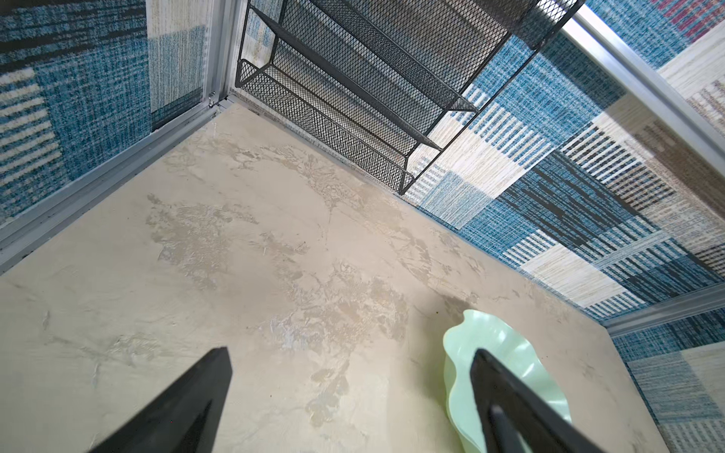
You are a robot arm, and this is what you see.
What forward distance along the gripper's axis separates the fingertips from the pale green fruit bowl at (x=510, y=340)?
21.9 centimeters.

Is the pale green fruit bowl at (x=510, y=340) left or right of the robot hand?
Right.

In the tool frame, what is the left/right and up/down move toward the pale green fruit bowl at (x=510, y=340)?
Right: 26.4 centimeters / down: 26.0 centimeters.

